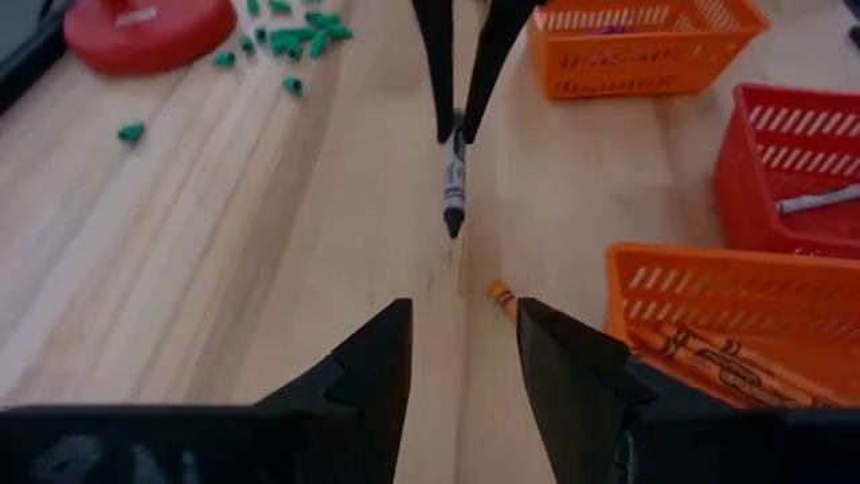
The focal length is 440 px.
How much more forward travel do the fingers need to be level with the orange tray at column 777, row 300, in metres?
0.088
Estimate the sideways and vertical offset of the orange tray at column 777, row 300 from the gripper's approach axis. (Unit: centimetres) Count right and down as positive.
(+15.4, +3.9)
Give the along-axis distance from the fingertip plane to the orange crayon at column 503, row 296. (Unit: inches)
4.7
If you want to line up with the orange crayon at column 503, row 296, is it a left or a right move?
right
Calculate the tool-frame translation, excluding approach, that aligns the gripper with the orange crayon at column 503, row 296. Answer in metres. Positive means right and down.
(+0.028, +0.052)
